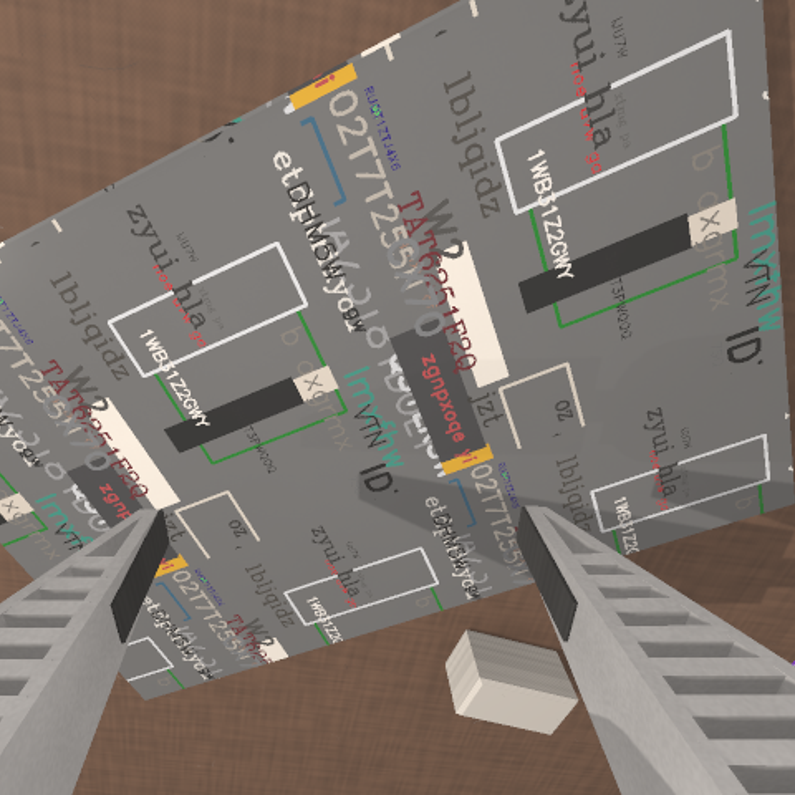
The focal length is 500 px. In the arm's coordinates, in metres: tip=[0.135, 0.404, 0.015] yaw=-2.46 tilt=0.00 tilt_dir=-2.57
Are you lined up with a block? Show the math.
Block: at (509, 683)
Where the gripper would land: (339, 442)
Offset right in the image ≈ 0.057 m
Offset up in the image ≈ -0.090 m
Image right, in the arm's axes = (cos(yaw), sin(yaw)) = (cos(-2.46), sin(-2.46)) = (-0.777, -0.630)
Image up, in the arm's axes = (-sin(yaw), cos(yaw)) = (0.630, -0.777)
Move = offset right · image right + offset up · image up = 0.057 · (-0.777, -0.630) + (-0.090) · (0.630, -0.777) = (-0.101, 0.034) m
Goal = tip + move = (0.135, 0.404) + (-0.101, 0.034) = (0.034, 0.438) m
Distance to move = √((-0.101)² + 0.034²) = 0.107 m
Lined up (within 0.02 m)? 0.107 ≥ 0.02, so no
